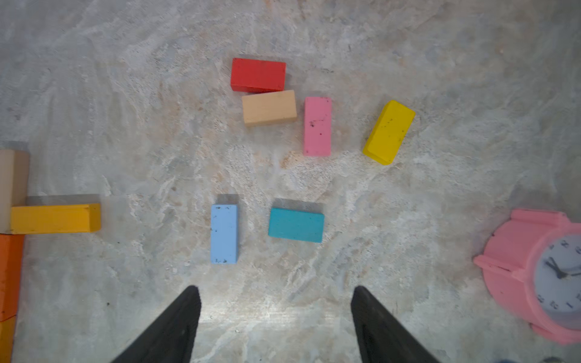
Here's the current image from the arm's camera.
Prompt: Give your best guess for how wide the pink block at 317,105 is. Reply in plain English.
Response: Approximately 30 millimetres.

Prompt: What does the light-blue block at 224,212 measure across? Reply in plain English.
Response: Something like 30 millimetres.

Prompt: Checking: how far is the short yellow block at 39,218 from my camera right now? Reply in plain English.
Response: The depth is 229 millimetres.

